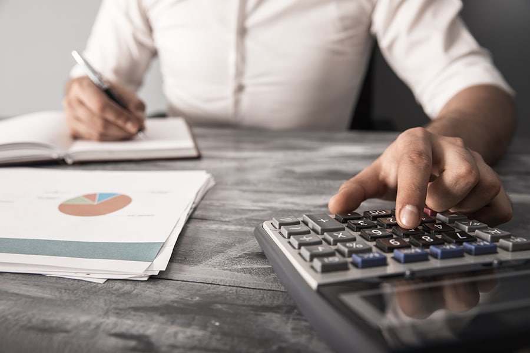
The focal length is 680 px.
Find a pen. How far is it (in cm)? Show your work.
Location: (101, 84)
Edge pixels: (73, 50), (146, 137)
Size in the image = √((146 − 73)² + (137 − 50)²) = 114 px
Actual size ≈ 12.0 cm
Depth = focal length × actual size / size in the image = 680 × 12.0 / 114 = 71.6 cm
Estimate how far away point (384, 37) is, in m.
0.87
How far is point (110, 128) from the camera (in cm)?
69.8
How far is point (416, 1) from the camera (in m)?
0.81
